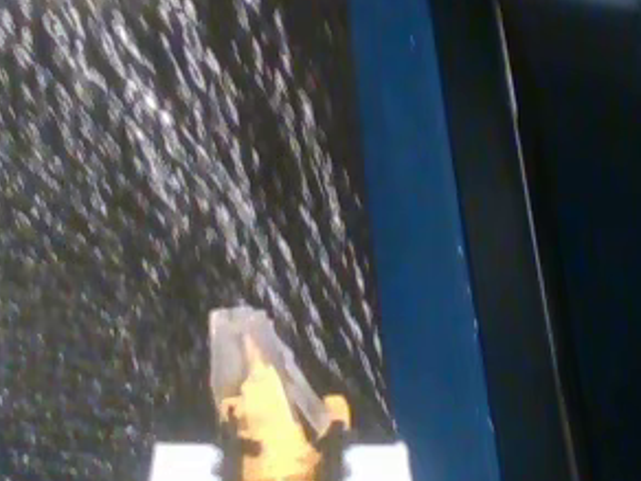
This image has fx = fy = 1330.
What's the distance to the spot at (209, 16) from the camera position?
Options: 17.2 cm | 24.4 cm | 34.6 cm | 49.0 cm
49.0 cm
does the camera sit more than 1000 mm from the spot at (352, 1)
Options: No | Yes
No
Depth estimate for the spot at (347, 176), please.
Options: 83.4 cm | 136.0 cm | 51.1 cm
51.1 cm
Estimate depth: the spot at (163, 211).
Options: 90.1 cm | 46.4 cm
46.4 cm
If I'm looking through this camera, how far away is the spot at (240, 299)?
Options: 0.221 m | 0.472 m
0.472 m
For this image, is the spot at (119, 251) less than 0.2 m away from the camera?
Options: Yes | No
No
